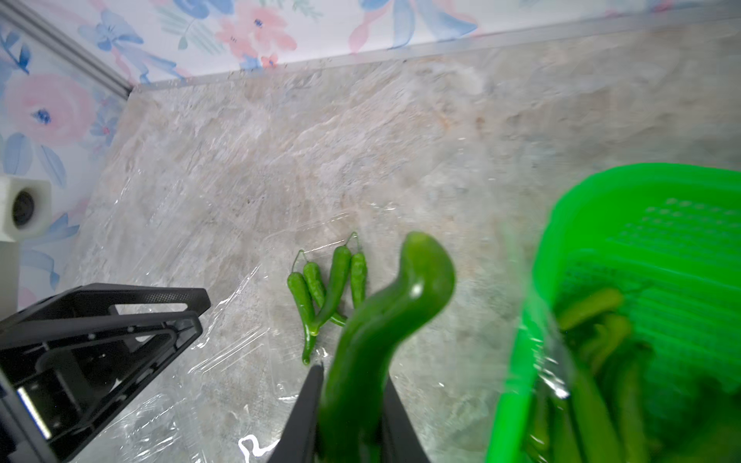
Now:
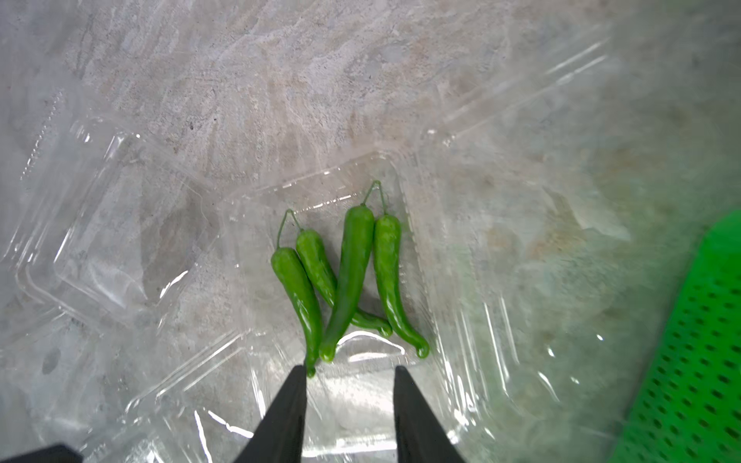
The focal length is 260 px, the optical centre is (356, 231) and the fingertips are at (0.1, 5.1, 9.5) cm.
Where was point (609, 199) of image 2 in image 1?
[495, 242]
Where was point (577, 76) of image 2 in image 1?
[470, 172]
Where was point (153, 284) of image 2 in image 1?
[210, 301]
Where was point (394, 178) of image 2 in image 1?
[366, 230]
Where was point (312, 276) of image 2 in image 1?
[311, 289]
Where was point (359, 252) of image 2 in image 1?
[340, 274]
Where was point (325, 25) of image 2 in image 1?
[330, 147]
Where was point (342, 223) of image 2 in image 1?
[331, 257]
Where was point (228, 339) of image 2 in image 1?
[252, 339]
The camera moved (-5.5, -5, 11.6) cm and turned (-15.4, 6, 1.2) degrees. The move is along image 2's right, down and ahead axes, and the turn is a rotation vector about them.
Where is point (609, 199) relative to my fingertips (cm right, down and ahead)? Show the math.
Same point in image 1: (495, 242)
Lens distortion: small
Corrected for the turn = (495, 242) rotated by (15.4, -6, -1.2) degrees = (464, 170)
Parallax in x = 464 - 609 = -145 px
Pixels from centre = 464 - 356 = 108 px
Depth = (focal length * move right - pixels from centre * move ahead) / parallax = (260 * (-5.5) - 108 * 11.6) / (-145) = (-1430 - 1252.8) / (-145) = -2682.8 / (-145) = 18.5 cm
Right of the camera ~ 18.1 cm
Down from the camera ~ -2.1 cm
Offset = (right, down, depth) - fingertips = (18.1, -2.1, 18.5) - (0.1, 5.1, 9.5) = (18.0, -7.2, 9.0) cm
If I closed now, would that point be between the fingertips? no
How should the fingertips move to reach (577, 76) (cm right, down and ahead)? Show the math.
Same point in image 1: (470, 172)
Lens distortion: small
Corrected for the turn = (470, 172) rotated by (15.4, -6, -1.2) degrees = (447, 94)
Parallax in x = 447 - 577 = -130 px
Pixels from centre = 447 - 356 = 91 px
Depth = (focal length * move right - pixels from centre * move ahead) / parallax = (260 * (-5.5) - 91 * 11.6) / (-130) = (-1430 - 1055.6) / (-130) = -2485.6 / (-130) = 19.1 cm
Right of the camera ~ 16.3 cm
Down from the camera ~ -10.6 cm
Offset = (right, down, depth) - fingertips = (16.3, -10.6, 19.1) - (0.1, 5.1, 9.5) = (16.2, -15.7, 9.6) cm
If I closed now, would that point be between the fingertips? no
